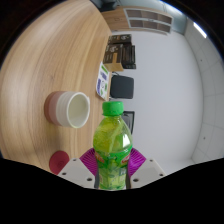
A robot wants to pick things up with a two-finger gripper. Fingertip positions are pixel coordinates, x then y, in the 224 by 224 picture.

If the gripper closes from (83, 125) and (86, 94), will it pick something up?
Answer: No

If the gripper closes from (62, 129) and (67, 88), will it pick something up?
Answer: Yes

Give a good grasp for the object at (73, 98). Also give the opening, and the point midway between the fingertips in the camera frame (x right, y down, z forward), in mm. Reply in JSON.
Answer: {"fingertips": [[67, 129], [72, 88]], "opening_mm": 90, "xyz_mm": [-91, -5, 168]}

